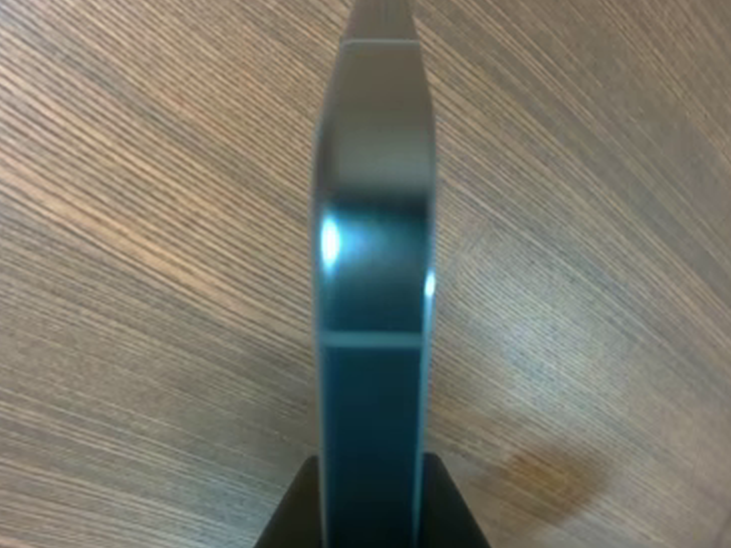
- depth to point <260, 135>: 25.1 cm.
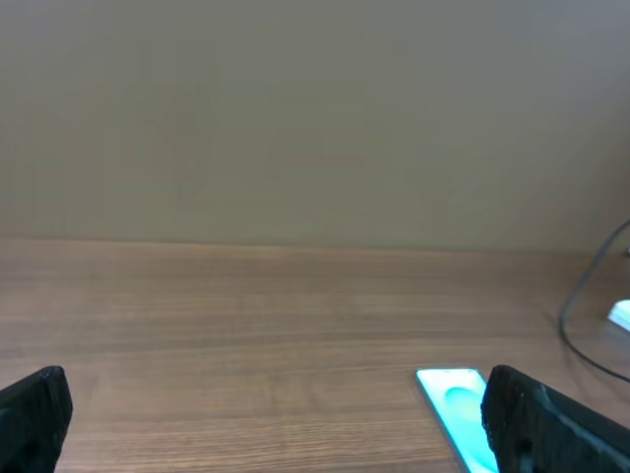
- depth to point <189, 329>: 46.3 cm.
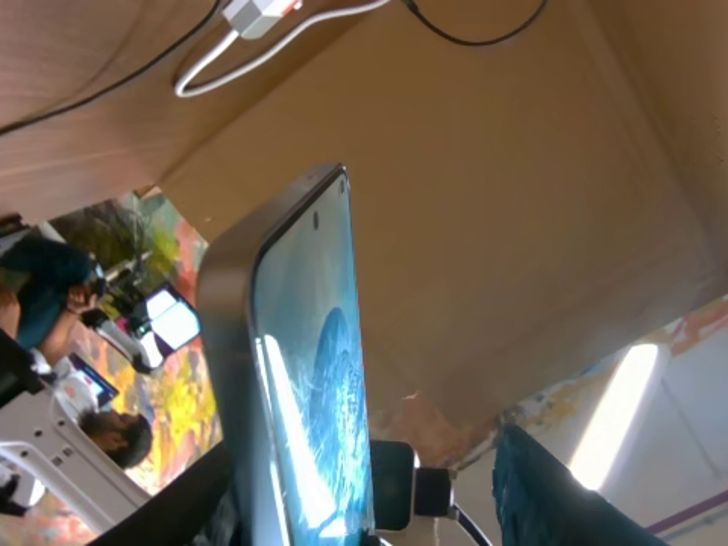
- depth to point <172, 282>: 236.4 cm.
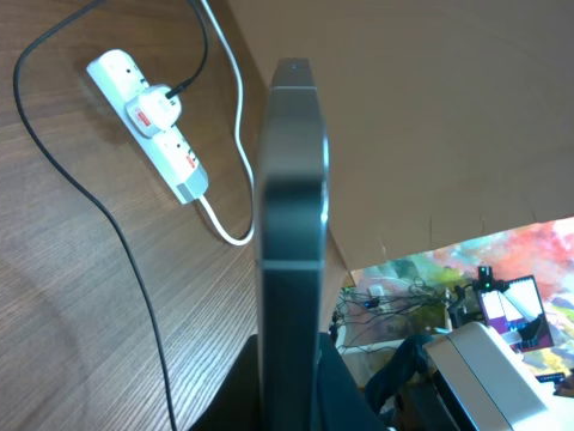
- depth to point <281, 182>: 5.2 cm.
